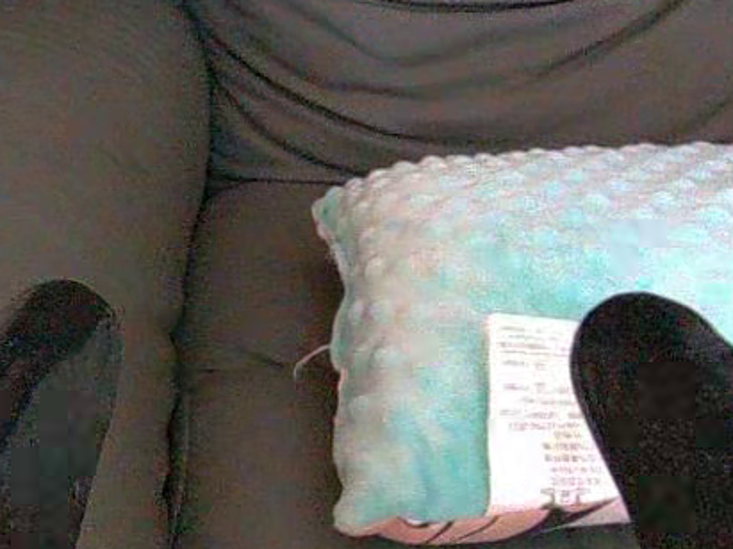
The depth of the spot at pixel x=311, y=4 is 53.6 centimetres.
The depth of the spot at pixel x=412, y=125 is 55.3 centimetres.
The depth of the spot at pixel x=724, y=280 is 27.1 centimetres.
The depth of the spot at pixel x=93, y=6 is 46.6 centimetres.
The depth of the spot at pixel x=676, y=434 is 8.1 centimetres.
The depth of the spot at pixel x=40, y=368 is 7.4 centimetres.
